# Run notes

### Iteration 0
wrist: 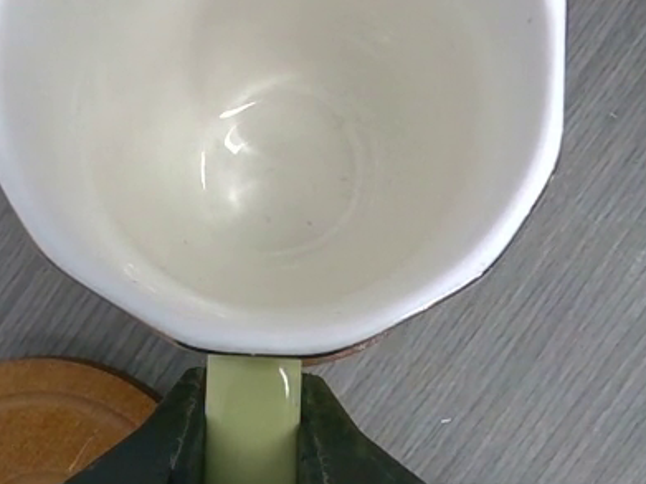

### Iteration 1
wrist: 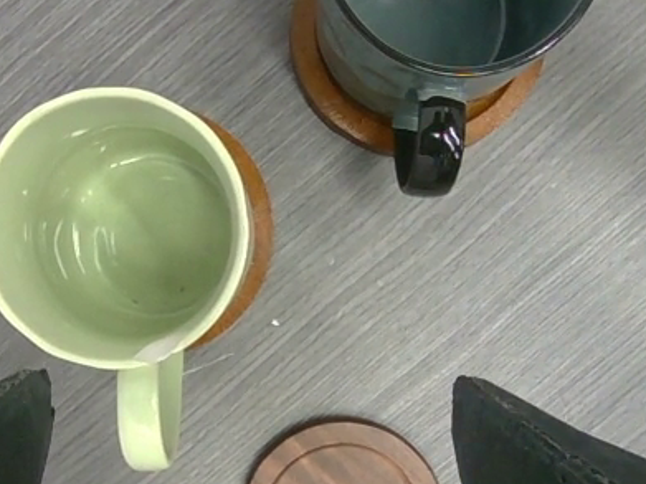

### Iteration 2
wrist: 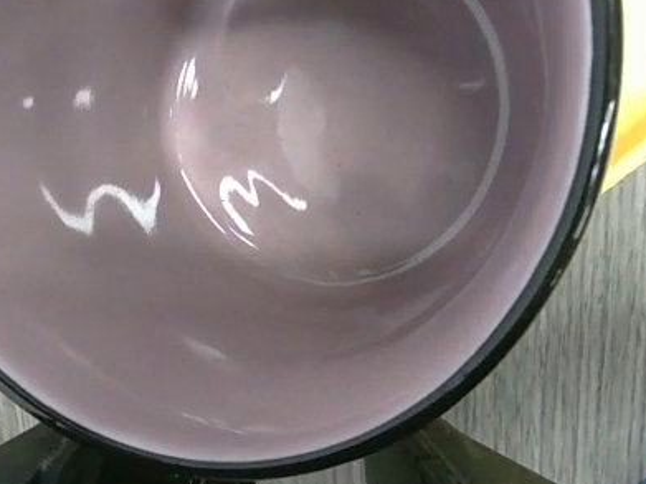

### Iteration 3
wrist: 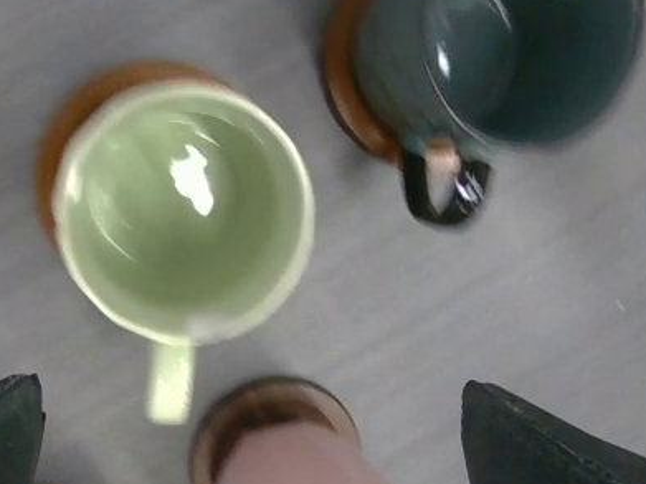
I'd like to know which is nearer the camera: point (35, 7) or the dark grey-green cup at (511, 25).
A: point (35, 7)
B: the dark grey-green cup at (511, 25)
A
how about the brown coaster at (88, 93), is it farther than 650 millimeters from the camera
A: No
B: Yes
A
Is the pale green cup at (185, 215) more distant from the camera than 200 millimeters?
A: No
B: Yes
B
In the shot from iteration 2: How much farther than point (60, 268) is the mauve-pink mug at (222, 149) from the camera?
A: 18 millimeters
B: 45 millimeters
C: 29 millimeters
B
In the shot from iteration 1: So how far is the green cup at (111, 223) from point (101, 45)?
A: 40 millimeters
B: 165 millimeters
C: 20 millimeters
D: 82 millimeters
D
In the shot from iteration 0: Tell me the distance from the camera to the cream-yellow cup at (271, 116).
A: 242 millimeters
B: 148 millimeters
B
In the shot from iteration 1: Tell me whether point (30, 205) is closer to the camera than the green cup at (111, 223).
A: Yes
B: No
A
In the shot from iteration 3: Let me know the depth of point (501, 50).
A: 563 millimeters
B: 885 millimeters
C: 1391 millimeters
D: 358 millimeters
D
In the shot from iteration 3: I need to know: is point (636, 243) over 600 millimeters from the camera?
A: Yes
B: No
B
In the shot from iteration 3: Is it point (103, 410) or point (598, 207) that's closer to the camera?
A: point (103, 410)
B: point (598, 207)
A
